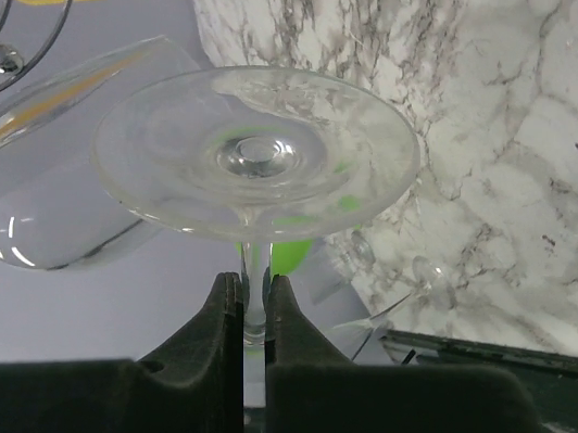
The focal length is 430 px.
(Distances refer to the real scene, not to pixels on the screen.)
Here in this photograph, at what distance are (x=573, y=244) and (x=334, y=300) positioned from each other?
2.127 ft

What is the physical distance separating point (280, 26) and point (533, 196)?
0.343 meters

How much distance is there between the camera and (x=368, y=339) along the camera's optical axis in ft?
2.882

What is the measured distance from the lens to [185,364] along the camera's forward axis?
72mm

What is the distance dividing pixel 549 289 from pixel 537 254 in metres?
0.030

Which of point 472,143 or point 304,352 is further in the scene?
point 472,143

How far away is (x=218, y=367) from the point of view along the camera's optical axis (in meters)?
0.074

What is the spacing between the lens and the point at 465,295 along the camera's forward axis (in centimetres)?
42.9

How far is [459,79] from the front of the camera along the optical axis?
278 millimetres

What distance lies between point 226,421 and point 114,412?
0.170 feet

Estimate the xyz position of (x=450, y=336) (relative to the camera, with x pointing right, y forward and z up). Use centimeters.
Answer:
(19.8, 52.4, -14.9)

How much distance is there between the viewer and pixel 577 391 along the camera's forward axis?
13.45 inches

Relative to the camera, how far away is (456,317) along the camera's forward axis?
478 mm

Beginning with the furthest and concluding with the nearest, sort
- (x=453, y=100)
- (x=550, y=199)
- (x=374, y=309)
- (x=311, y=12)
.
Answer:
(x=374, y=309) > (x=311, y=12) > (x=453, y=100) > (x=550, y=199)

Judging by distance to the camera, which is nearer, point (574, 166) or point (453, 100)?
point (574, 166)

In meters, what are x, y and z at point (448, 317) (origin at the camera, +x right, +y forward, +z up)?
(0.186, 0.501, -0.119)

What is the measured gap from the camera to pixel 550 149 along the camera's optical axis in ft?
0.794
